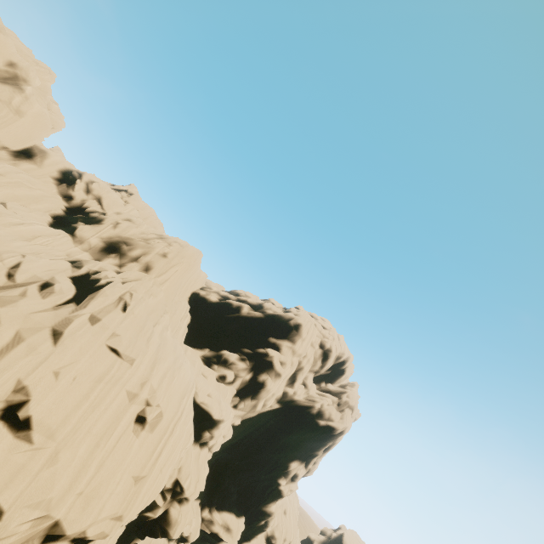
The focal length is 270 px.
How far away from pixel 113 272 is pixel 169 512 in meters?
19.5

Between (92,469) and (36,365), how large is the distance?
566 cm

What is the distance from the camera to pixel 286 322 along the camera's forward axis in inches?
1380

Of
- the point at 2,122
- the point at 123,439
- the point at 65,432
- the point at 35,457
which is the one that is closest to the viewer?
the point at 35,457

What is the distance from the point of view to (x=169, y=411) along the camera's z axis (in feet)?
55.7

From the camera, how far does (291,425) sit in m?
36.1

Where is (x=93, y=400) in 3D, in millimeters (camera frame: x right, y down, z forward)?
(-9114, 6591, 13922)

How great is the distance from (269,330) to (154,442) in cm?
1970

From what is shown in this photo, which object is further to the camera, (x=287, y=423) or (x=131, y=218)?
(x=287, y=423)

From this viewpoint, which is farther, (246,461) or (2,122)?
(246,461)

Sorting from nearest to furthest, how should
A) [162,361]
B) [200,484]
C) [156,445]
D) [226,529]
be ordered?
[156,445] < [162,361] < [200,484] < [226,529]

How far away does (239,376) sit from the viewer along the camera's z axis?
1166 inches

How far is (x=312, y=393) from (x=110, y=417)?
2941 centimetres

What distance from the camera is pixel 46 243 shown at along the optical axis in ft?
68.0

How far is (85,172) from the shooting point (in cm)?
3278

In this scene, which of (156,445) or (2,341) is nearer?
(2,341)

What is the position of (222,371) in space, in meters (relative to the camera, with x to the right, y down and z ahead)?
(-5.21, 10.47, 28.52)

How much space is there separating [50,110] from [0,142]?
1222cm

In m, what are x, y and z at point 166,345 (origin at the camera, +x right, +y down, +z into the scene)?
(-7.60, 5.28, 19.53)

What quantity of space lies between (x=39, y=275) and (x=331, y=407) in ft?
117

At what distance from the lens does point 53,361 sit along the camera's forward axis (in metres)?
12.8

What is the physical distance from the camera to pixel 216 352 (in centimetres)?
3045

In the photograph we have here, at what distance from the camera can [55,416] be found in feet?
40.8
